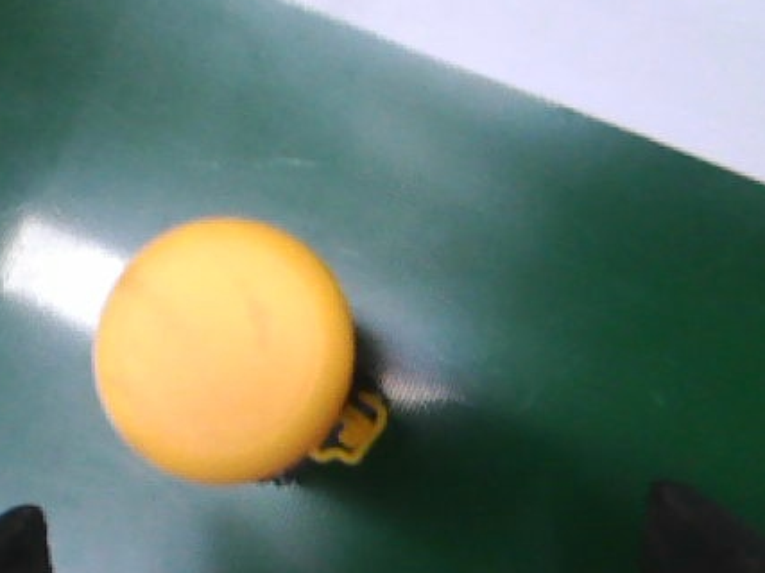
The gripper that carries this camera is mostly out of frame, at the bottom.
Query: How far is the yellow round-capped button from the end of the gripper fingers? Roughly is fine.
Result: 4 cm.
